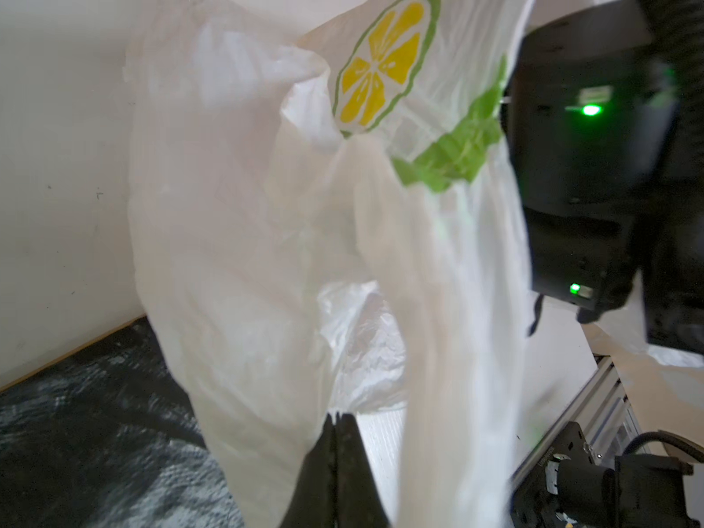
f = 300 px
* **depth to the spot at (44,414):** 0.165m.
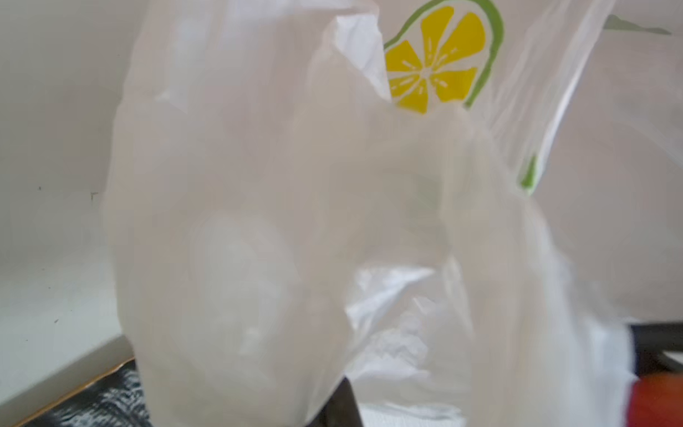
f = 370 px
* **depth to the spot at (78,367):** 0.215m.
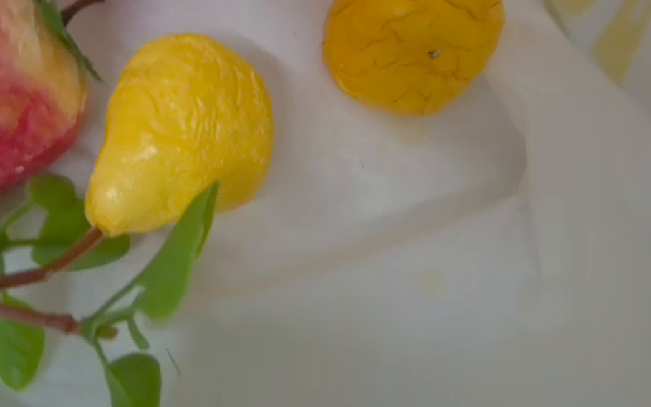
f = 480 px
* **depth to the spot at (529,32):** 0.258m.
